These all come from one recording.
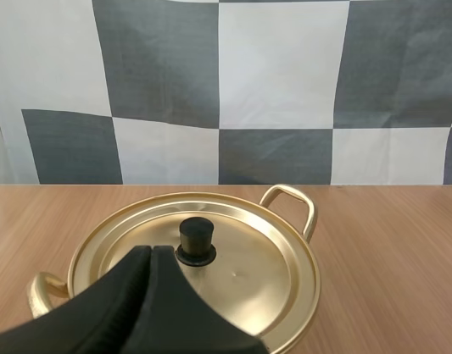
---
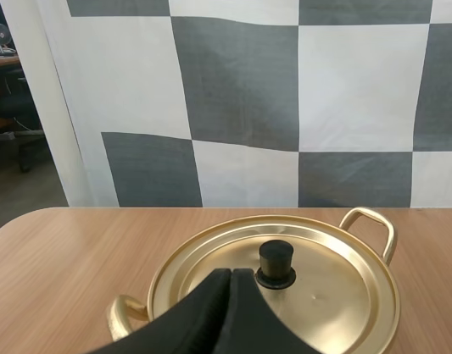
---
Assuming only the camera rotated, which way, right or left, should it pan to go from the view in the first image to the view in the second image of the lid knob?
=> Left.
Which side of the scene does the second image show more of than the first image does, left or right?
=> Left.
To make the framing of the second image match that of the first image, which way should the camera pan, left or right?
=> Right.
